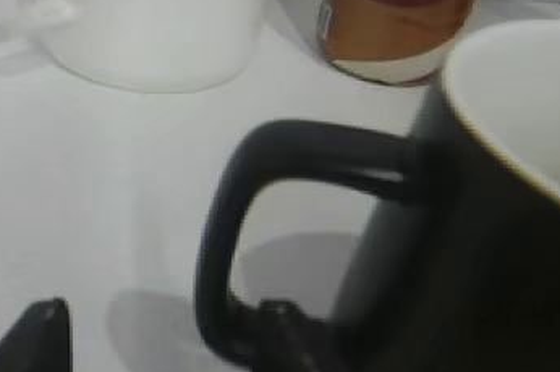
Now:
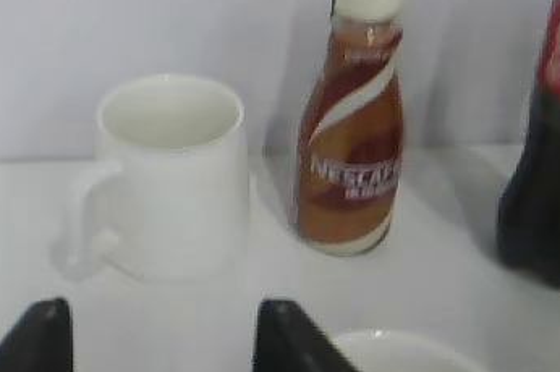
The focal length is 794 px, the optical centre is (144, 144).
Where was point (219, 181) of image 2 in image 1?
out of view
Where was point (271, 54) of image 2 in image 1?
out of view
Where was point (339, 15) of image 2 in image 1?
out of view
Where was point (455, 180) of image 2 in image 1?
hidden
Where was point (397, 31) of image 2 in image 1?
out of view
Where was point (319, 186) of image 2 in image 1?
out of view
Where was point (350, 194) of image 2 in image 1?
out of view
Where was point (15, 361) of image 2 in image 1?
on the gripper
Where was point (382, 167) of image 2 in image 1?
out of view
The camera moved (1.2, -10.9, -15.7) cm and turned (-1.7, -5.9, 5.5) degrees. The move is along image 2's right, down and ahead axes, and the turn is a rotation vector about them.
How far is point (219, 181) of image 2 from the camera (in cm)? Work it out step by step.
In image 1: out of view, so can't triangulate
Depth ≈ 42.8 cm
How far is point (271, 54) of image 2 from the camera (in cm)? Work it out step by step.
In image 1: out of view, so can't triangulate
Depth ≈ 51.5 cm
